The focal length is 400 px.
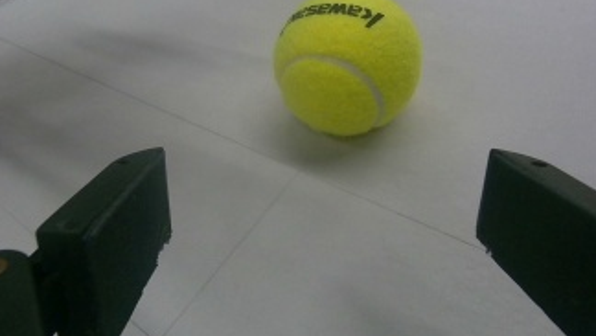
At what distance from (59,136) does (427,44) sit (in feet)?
0.73

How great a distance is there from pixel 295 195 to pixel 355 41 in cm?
7.1

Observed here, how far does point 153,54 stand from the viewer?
27.1cm

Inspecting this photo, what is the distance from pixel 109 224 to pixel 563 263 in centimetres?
7.6

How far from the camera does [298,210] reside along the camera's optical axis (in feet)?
0.57

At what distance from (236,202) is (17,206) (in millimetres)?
112

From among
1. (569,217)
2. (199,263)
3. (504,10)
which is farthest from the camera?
(504,10)

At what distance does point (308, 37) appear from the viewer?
0.16 m

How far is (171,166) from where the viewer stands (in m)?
0.20

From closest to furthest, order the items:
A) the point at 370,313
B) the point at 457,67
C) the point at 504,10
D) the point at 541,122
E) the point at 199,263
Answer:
the point at 370,313, the point at 199,263, the point at 541,122, the point at 457,67, the point at 504,10

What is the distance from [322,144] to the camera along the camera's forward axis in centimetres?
19.8

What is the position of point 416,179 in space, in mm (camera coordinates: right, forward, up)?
(52, 178, -5)

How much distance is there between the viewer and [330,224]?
0.17m

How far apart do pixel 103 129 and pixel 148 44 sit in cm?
8.7

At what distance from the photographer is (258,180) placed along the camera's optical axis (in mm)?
188

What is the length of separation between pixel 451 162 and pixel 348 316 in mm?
84

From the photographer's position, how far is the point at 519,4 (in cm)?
25.8

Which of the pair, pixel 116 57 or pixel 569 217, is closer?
pixel 569 217

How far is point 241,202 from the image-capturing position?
0.18 metres

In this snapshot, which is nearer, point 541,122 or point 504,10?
point 541,122

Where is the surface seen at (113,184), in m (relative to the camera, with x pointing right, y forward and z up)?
(-0.037, 0.079, -0.003)

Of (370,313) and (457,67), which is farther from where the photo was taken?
(457,67)

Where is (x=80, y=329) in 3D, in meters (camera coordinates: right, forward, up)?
(-0.037, 0.068, -0.028)
